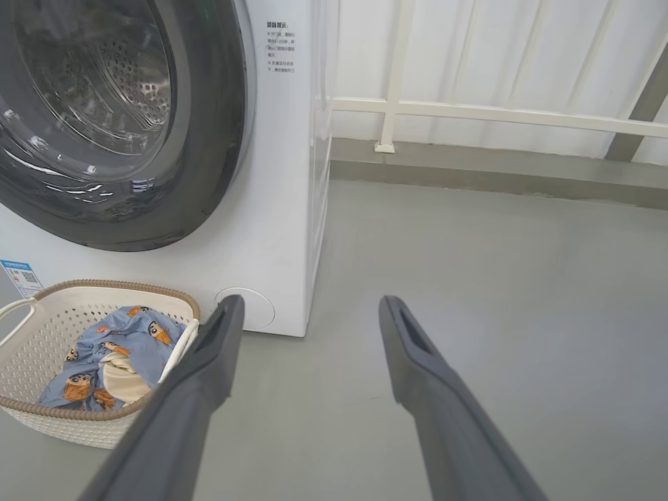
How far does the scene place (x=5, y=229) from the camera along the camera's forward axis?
0.492 metres

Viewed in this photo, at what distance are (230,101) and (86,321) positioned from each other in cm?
45.5

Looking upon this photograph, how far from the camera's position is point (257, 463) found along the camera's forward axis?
1.439 feet

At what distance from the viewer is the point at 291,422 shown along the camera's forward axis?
48.7 centimetres

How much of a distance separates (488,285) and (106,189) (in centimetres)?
72.3

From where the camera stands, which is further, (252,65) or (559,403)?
(559,403)

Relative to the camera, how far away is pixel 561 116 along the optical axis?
3.604ft

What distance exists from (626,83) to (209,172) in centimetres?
128.9

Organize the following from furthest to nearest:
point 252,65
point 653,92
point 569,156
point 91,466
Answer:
point 569,156, point 653,92, point 91,466, point 252,65

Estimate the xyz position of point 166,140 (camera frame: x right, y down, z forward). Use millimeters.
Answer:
(-186, -123, 368)

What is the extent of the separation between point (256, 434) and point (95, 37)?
0.544m

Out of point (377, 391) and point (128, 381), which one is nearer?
point (128, 381)

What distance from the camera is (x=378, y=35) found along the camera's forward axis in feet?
3.394

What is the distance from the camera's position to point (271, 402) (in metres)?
0.507

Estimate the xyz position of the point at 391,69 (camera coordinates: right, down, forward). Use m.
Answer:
(0.169, -0.540, 1.045)

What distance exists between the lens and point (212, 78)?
1.031ft

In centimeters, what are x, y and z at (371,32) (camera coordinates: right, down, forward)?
(10.9, -64.8, 103.2)

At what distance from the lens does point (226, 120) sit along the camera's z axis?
33.1 centimetres

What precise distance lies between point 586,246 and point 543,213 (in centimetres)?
17.1

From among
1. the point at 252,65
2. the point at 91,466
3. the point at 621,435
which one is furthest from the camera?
the point at 621,435

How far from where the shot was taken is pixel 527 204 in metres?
1.098

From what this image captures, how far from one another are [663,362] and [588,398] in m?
0.191

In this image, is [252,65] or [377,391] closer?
[252,65]
